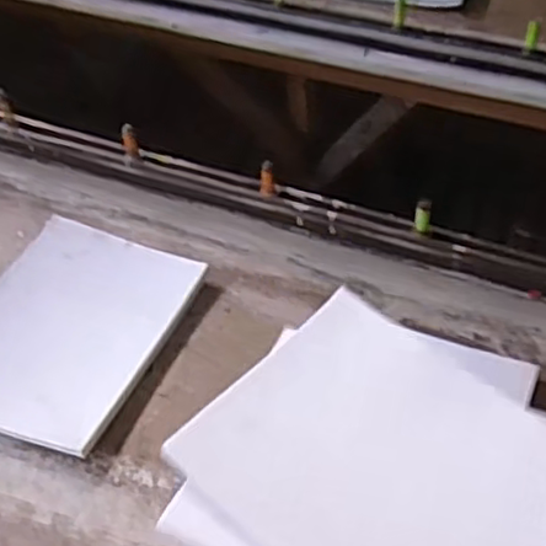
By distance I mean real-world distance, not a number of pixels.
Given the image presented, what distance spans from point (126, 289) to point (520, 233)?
2.742 feet

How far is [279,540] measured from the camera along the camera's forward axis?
56.6 centimetres

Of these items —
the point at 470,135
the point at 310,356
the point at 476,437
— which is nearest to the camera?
the point at 476,437

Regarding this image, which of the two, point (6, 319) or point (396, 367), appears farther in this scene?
point (6, 319)

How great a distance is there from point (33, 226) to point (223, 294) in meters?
0.250

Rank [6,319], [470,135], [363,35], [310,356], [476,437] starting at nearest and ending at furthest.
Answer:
[476,437] < [310,356] < [6,319] < [363,35] < [470,135]

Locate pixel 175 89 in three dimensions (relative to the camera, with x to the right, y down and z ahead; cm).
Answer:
(-16.8, -31.7, 142.0)

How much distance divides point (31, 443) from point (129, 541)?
14.2 centimetres

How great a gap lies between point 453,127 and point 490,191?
13.9cm

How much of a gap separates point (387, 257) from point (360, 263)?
3.1cm

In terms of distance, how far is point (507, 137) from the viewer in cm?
145.5

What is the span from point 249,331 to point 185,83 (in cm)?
68.9

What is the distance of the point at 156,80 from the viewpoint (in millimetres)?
1454

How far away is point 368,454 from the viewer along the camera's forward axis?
597mm

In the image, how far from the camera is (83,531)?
0.699 metres

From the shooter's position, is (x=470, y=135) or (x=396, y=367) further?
(x=470, y=135)

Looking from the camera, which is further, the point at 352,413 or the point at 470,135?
the point at 470,135

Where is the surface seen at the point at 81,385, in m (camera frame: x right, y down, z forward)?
(-0.185, 0.110, 0.780)

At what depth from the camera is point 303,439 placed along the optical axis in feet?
2.008

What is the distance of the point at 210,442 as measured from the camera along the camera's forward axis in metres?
0.613

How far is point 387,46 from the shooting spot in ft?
3.729

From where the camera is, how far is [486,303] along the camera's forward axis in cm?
84.0

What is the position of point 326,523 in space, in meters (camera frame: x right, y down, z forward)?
(0.039, 0.181, 0.568)
